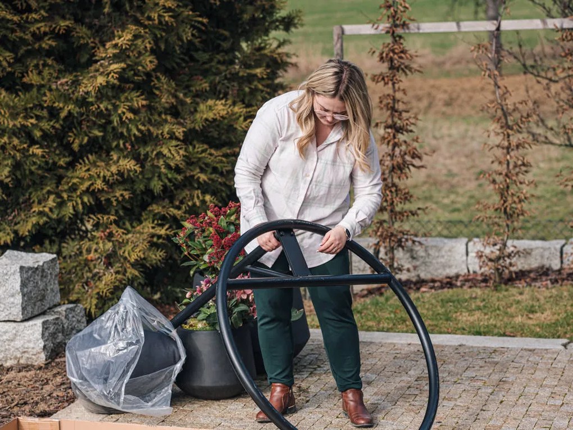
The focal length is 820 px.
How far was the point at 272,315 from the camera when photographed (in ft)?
12.7

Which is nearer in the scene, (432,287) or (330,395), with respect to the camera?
(330,395)

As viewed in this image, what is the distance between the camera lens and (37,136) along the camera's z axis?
548cm

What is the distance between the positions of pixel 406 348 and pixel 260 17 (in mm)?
2813

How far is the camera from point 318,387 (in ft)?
14.4

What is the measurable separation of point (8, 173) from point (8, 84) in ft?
2.25

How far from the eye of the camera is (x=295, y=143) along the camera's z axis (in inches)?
146

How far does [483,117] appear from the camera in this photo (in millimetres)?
15094

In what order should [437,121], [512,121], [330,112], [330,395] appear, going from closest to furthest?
[330,112]
[330,395]
[512,121]
[437,121]

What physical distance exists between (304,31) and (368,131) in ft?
60.6

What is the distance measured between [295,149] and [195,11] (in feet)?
9.07

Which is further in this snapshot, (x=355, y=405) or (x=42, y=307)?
(x=42, y=307)

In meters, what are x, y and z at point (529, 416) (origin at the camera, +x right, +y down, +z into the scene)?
(1.16, 0.97, 3.91)

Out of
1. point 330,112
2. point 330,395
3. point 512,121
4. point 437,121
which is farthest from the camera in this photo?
point 437,121

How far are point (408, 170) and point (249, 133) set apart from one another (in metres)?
3.06

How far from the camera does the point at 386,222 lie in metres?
6.90

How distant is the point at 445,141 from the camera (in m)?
14.0

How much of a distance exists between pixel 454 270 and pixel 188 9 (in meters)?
3.14

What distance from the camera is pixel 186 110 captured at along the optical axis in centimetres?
584

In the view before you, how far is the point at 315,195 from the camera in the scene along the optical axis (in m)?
3.80

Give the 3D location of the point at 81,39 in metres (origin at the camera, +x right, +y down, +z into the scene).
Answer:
(-1.42, -1.21, 5.64)

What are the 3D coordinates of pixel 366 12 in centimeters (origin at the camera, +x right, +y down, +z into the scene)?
(219, -554, 2238)

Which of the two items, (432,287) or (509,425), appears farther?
(432,287)
